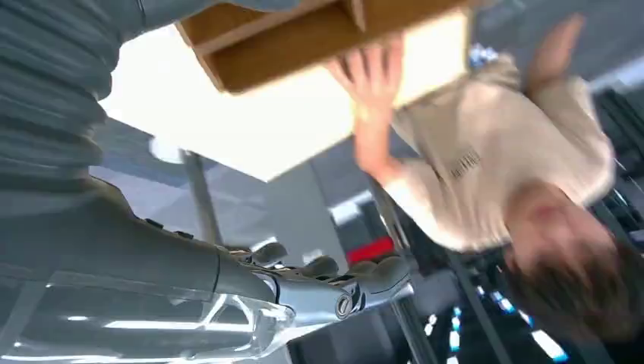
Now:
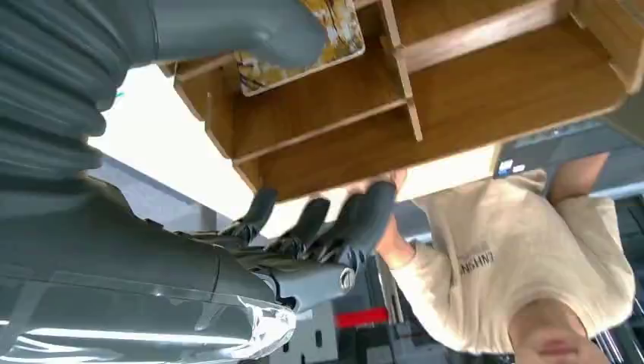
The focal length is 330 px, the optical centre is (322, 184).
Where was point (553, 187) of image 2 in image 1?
[526, 78]
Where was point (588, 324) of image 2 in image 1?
[573, 196]
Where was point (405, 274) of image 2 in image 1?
[398, 187]
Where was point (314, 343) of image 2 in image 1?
hidden
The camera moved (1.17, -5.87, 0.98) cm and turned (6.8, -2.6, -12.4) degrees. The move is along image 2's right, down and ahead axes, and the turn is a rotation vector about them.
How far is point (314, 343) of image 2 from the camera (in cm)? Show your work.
Match in image 1: hidden, so can't triangulate
Estimated depth ≈ 101.5 cm
